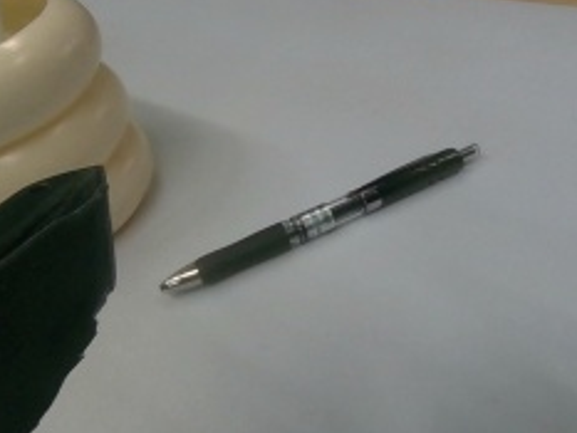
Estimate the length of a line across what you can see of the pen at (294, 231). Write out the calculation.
Physical span ≈ 14.9 cm
Edges: (163, 291), (477, 149)
Span in the image = √((477 − 163)² + (291 − 149)²) = 345 px
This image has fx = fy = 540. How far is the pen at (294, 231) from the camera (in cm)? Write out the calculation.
Distance from the camera = focal length × physical span / span in the image = 540 × 14.9 / 345 = 23.3 cm
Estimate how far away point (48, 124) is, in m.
0.204
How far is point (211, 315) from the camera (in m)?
0.208
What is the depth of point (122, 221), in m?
0.241
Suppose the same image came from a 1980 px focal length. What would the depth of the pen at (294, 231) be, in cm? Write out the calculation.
Distance from the camera = focal length × physical span / span in the image = 1980 × 14.9 / 345 = 85.5 cm
